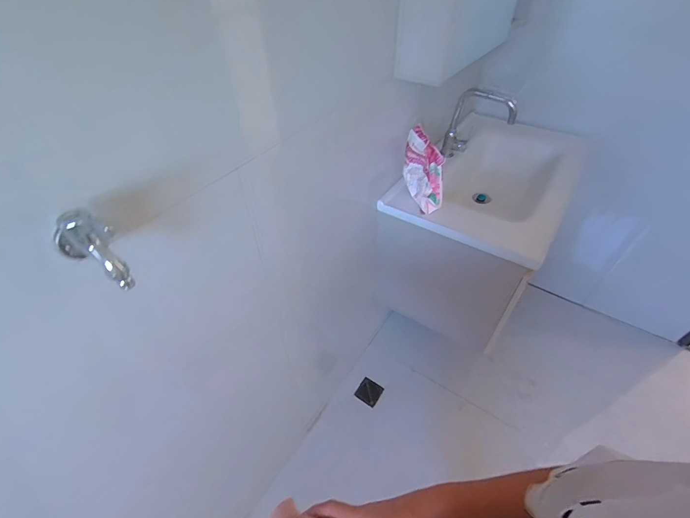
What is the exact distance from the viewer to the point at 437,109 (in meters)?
1.14

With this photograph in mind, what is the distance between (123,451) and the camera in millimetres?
1108

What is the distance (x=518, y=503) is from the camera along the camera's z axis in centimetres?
36.6

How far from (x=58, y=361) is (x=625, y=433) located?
2.01 meters

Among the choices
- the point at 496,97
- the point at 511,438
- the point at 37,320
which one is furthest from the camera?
the point at 511,438

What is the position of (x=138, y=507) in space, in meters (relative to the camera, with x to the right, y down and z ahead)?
(-0.649, 0.784, 1.062)

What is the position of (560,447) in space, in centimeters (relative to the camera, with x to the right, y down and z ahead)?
(81.3, 71.1, 128.0)

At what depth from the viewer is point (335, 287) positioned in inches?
56.00

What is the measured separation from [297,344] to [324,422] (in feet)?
1.08

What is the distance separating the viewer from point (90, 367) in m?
1.13

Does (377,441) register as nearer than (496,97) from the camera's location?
No

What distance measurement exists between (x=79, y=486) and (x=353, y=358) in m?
0.96

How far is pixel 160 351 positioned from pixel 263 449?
0.54m

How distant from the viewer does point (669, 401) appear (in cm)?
125.5

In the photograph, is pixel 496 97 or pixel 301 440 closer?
pixel 496 97

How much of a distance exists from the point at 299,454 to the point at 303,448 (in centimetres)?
2.6

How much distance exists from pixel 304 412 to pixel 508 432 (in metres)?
0.80

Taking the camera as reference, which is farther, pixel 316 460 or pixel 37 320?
pixel 316 460

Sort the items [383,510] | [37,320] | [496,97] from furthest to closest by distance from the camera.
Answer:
1. [37,320]
2. [496,97]
3. [383,510]

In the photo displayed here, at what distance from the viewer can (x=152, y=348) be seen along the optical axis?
1.26 metres

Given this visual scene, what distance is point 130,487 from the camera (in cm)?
107.3

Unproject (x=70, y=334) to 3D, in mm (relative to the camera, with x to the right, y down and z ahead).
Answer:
(-930, 258, 1146)

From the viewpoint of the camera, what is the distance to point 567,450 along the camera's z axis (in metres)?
1.27
